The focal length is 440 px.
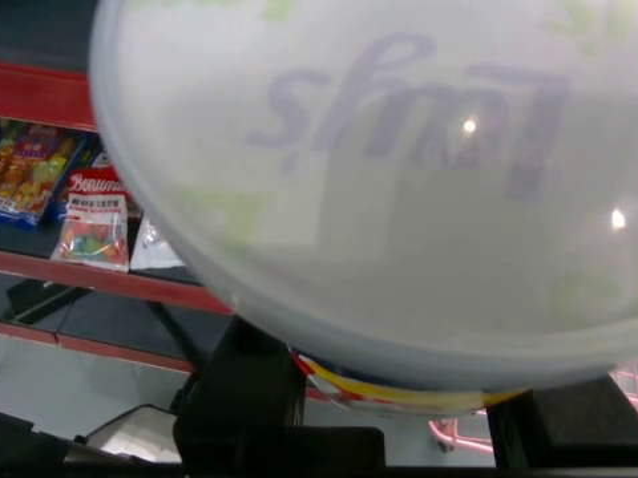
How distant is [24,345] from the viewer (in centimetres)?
117.6

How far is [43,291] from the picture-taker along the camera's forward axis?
1105mm

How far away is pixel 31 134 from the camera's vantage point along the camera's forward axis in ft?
2.626

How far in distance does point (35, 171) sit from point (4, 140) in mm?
99

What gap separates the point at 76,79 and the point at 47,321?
100.4 cm

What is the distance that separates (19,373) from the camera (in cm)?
115.5

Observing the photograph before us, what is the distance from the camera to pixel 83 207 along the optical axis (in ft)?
2.375

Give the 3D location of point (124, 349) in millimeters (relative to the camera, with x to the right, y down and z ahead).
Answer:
(-462, 266, 1074)

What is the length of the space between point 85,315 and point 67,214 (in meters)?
0.474

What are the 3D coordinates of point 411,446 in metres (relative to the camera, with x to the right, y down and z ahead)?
(0.220, 0.493, 1.014)

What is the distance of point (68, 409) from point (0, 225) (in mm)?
575

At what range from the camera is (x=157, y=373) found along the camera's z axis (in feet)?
3.632

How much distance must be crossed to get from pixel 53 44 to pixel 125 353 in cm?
91.3

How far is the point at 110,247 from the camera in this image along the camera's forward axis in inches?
27.99

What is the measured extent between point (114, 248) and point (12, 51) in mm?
435

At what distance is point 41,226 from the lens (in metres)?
0.744

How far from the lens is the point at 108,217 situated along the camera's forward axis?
715 mm

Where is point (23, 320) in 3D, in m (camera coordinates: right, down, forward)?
(-0.711, 0.198, 1.103)
